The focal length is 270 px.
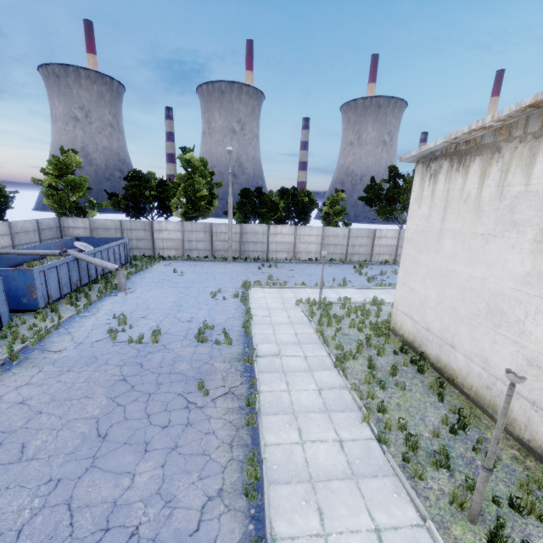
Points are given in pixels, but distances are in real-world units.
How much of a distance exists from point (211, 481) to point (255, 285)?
14161 millimetres

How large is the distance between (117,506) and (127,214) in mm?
31243

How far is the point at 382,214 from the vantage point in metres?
33.3

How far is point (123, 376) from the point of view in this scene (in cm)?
925

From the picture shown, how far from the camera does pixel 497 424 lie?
4844 millimetres

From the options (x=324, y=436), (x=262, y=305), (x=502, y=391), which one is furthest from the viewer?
(x=262, y=305)

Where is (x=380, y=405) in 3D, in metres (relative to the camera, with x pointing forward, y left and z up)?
(8.45, -3.39, -4.16)

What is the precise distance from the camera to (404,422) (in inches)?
307

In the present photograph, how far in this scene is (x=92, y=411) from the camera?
7.68m

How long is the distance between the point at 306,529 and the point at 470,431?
18.0ft

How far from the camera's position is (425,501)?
18.8 ft

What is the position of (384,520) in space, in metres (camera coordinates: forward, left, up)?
(5.33, -2.22, -4.89)

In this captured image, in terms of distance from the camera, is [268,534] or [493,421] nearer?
[268,534]

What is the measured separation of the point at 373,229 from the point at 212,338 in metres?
23.3

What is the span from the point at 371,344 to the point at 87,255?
1691 cm

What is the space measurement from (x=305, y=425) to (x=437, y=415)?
409 cm

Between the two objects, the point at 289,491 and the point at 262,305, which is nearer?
the point at 289,491

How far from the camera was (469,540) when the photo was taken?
508 centimetres

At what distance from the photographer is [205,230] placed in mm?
27672

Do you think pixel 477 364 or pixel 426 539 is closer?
pixel 426 539

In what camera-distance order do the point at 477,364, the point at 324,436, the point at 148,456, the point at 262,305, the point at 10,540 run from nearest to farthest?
1. the point at 10,540
2. the point at 148,456
3. the point at 324,436
4. the point at 477,364
5. the point at 262,305

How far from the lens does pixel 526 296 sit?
280 inches

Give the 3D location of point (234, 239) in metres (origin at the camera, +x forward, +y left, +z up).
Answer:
(28.08, 3.82, 3.29)
